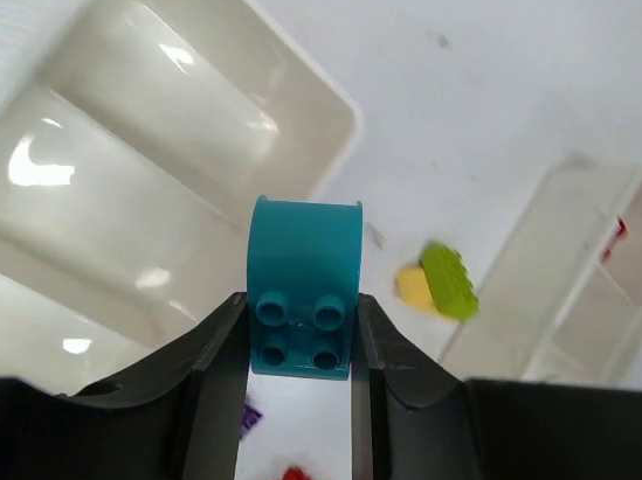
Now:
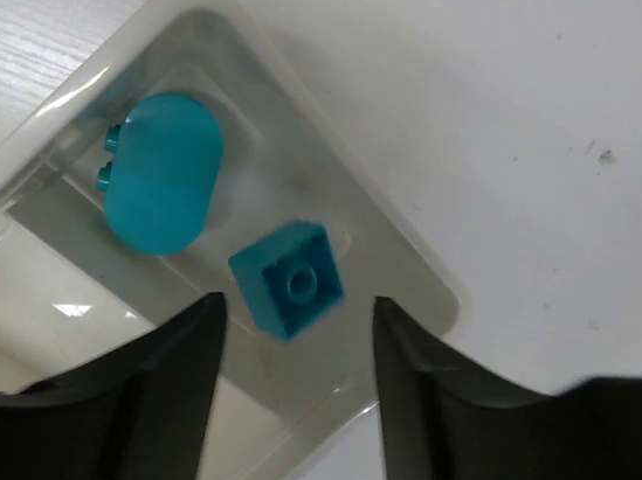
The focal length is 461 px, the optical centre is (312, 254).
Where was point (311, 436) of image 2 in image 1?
hidden
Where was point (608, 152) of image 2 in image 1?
[442, 37]
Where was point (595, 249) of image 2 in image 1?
[456, 114]
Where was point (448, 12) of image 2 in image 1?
out of view
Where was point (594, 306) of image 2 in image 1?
[469, 160]
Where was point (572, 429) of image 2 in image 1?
on the gripper
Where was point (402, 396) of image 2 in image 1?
on the gripper
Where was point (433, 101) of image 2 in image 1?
[311, 11]
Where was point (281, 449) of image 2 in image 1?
hidden
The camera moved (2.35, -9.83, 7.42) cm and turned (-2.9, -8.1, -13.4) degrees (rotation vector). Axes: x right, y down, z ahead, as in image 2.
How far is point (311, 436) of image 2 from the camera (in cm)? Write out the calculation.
Same point in image 1: hidden, so can't triangulate
Estimated depth ~ 17.6 cm
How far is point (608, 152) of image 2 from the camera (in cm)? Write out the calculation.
Same point in image 1: (442, 37)
Lens distortion: small
Without the rotation = (442, 37) rotated by (2.9, 8.1, 13.4) degrees = (575, 41)
Disparity in y = 41 - 152 = -111 px
Pixels from centre = 41 - 254 = -213 px
Depth = (focal length * move down - pixels from centre * move ahead) / disparity = (461 * (-9.83) - (-213) * 7.42) / (-111) = (-4531.63 - (-1580.46)) / (-111) = -2951.17 / (-111) = 26.6 cm
